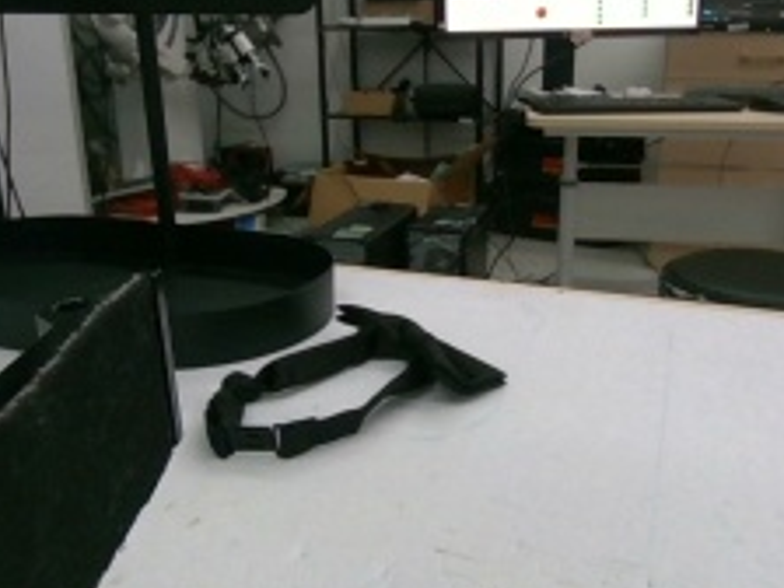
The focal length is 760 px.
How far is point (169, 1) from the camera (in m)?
0.448
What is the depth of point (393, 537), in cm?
25.1
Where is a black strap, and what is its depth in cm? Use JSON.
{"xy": [390, 337], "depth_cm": 38.1}
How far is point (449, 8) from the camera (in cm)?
179.7
